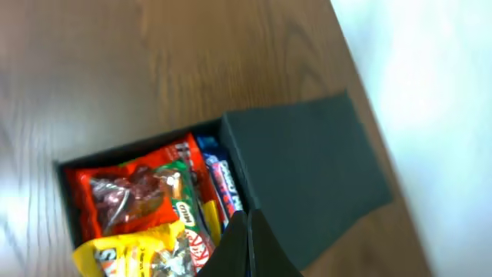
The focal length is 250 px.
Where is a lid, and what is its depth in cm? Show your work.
Position in the image: (311, 178)
Endpoints: (280, 106), (336, 237)
Size in pixels = √((336 - 280)² + (237 - 106)²) = 142 px
True size ≈ 20.7 cm
Depth = focal length × true size / size in pixels = 250 × 20.7 / 142 = 36.4 cm
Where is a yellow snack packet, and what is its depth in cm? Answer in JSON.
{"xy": [149, 253], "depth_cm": 26.0}
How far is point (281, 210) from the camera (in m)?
0.305
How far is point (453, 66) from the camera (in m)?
0.333
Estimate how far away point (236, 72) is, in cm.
40.1
